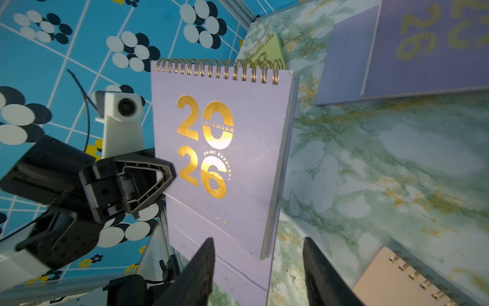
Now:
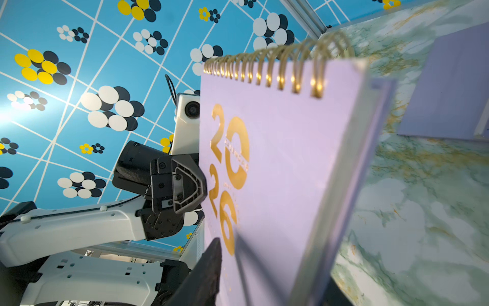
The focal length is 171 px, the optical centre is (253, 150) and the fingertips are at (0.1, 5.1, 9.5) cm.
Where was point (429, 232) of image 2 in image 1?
[341, 175]
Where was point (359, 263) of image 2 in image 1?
[299, 214]
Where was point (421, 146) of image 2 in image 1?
[331, 111]
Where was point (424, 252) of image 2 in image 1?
[339, 190]
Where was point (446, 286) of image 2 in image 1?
[353, 208]
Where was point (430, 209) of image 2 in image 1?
[340, 158]
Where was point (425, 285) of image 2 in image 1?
[341, 213]
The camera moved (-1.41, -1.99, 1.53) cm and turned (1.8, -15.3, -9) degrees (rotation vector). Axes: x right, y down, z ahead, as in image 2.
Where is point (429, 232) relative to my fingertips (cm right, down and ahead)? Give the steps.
Same point in image 1: (341, 175)
Lens distortion: small
With the camera's turn undone = (341, 175) rotated by (-1.8, 15.3, 9) degrees = (404, 207)
Disparity in x = 404 - 429 = -25 px
Pixels from centre = 404 - 253 = 151 px
Depth = (focal length · move right - pixels from centre · move ahead) / disparity = (171 · (-1.41) - 151 · 1.53) / (-25) = (-241.11 - 231.03) / (-25) = -472.14 / (-25) = 18.9 cm
Right of the camera ≈ 19.4 cm
Down from the camera ≈ 8.6 cm
From the fingertips = (right, down, depth) - fingertips = (19.4, 8.6, 18.9) - (0.1, 5.1, 9.5) = (19.3, 3.5, 9.4) cm
Between the fingers? no
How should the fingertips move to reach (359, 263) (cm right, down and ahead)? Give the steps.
Same point in image 1: (299, 214)
Lens distortion: small, but non-square pixels can throw off triangulation
Depth by eye ≈ 21.9 cm
Right of the camera ≈ 13.5 cm
Down from the camera ≈ 13.5 cm
From the fingertips = (right, down, depth) - fingertips = (13.5, 13.5, 21.9) - (0.1, 5.1, 9.5) = (13.4, 8.4, 12.4) cm
Between the fingers? no
